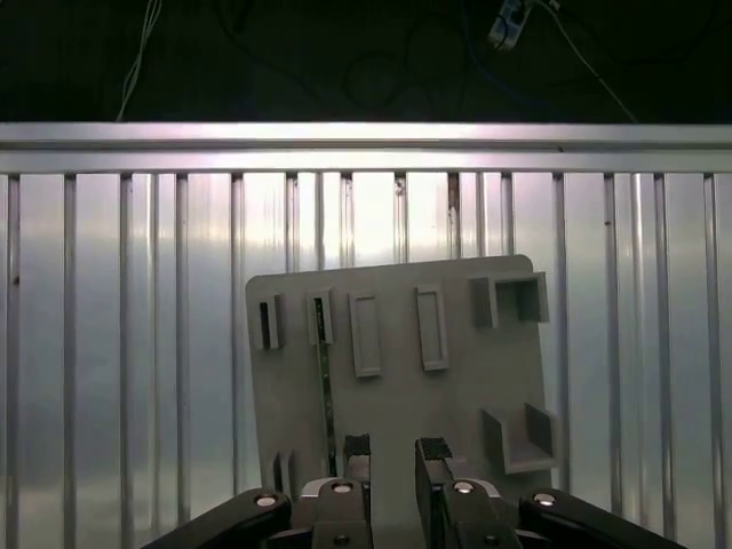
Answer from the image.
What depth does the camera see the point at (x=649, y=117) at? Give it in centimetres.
About 118cm from the camera.
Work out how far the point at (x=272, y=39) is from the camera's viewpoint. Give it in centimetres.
About 114cm.
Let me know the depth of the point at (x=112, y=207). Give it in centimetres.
Its depth is about 33cm.
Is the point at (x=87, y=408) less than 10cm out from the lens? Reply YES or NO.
NO
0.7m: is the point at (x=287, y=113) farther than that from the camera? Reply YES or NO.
YES
